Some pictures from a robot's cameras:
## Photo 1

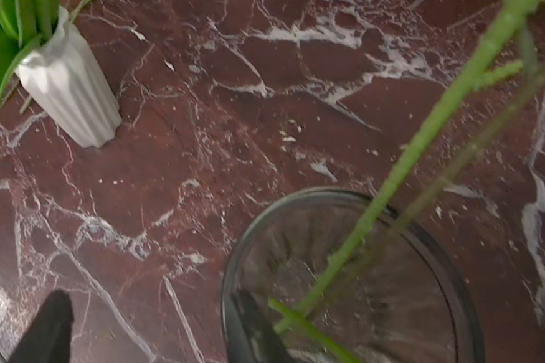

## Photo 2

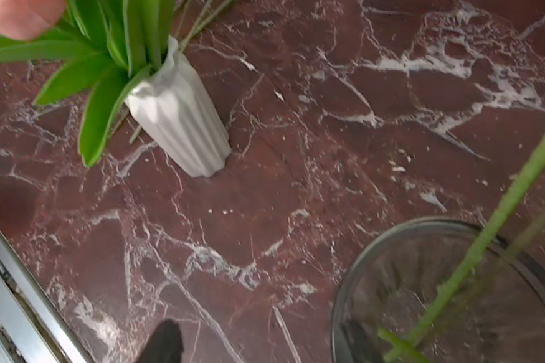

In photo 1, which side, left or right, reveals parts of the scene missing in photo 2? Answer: right
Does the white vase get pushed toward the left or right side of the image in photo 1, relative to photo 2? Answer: left
